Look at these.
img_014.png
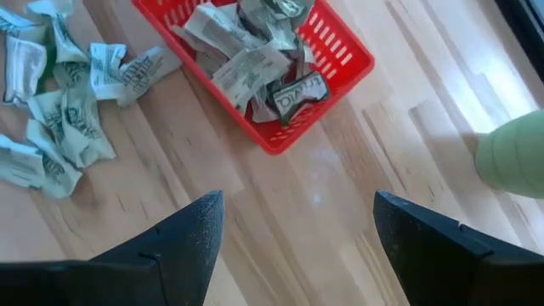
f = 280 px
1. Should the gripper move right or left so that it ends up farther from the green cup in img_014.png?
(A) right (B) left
B
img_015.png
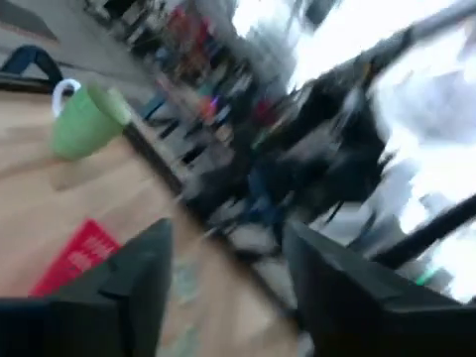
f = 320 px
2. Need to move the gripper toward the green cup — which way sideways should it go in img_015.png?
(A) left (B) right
A
